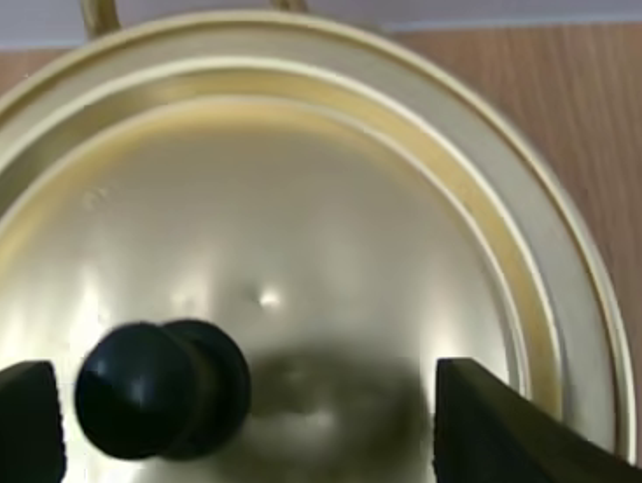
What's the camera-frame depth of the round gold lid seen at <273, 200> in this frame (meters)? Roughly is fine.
About 0.15 m.
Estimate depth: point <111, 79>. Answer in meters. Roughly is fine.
About 0.15 m.
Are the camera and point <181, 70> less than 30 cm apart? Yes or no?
Yes.
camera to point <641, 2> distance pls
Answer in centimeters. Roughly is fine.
About 21 cm.
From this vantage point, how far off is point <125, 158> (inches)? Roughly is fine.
About 6 in.
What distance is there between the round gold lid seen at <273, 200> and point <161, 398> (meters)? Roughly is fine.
About 0.05 m.
